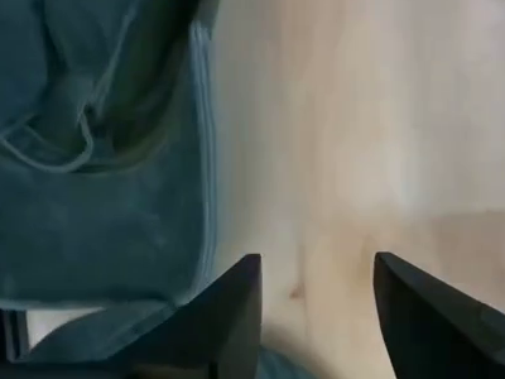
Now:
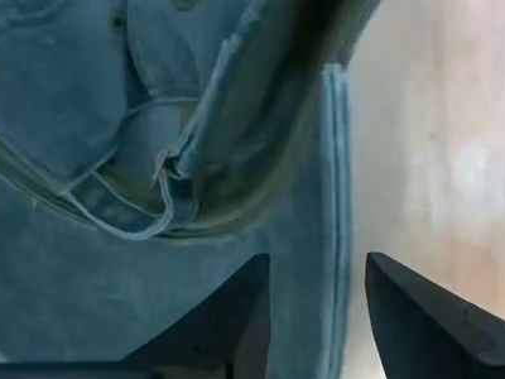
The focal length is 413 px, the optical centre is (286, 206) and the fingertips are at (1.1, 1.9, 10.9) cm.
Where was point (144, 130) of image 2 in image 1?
[64, 93]
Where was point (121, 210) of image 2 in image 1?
[47, 152]
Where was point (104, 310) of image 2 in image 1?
[39, 237]
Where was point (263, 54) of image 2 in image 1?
[153, 22]
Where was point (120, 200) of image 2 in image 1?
[47, 145]
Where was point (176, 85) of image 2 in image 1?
[89, 55]
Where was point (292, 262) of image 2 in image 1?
[183, 176]
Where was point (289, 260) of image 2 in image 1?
[185, 173]
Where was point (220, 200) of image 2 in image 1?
[128, 140]
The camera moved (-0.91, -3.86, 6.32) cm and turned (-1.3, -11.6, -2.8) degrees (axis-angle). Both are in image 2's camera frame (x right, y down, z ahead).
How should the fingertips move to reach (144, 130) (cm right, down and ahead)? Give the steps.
In image 1: (64, 93)
Lens distortion: small
Corrected for the turn = (64, 93) rotated by (1.3, 11.6, 2.8) degrees = (167, 84)
Disparity in y = 84 − 130 = -46 px
Pixels from centre = 84 − 206 = -122 px
Depth = (focal length × move down − pixels from centre × move ahead) / disparity = (413 × (-3.86) − (-122) × 6.32) / (-46) = (-1594.18 − (-771.04)) / (-46) = -823.14 / (-46) = 17.9 cm
Right of the camera = (x − centre x) × depth / focal length = (144 − 286) × 17.9 / 413 = -6.2 cm
Down from the camera = (y − centre y) × depth / focal length = (130 − 206) × 17.9 / 413 = -3.3 cm
From the fingertips = (right, down, depth) − fingertips = (-6.2, -3.3, 17.9) − (1.1, 1.9, 10.9) = (-7.3, -5.2, 7.0) cm
Between the fingers? no
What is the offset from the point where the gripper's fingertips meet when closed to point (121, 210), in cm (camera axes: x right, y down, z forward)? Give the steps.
In image 1: (47, 152)
Lens distortion: small
Corrected for the turn = (47, 152) rotated by (1.3, 11.6, 2.8) degrees = (150, 139)
Disparity in y = 139 − 210 = -71 px
Pixels from centre = 139 − 206 = -67 px
Depth = (focal length × move down − pixels from centre × move ahead) / disparity = (413 × (-3.86) − (-67) × 6.32) / (-71) = (-1594.18 − (-423.44)) / (-71) = -1170.74 / (-71) = 16.5 cm
Right of the camera = (x − centre x) × depth / focal length = (121 − 286) × 16.5 / 413 = -6.6 cm
Down from the camera = (y − centre y) × depth / focal length = (210 − 206) × 16.5 / 413 = 0.2 cm
From the fingertips = (right, down, depth) − fingertips = (-6.6, 0.2, 16.5) − (1.1, 1.9, 10.9) = (-7.7, -1.7, 5.6) cm
Between the fingers? no
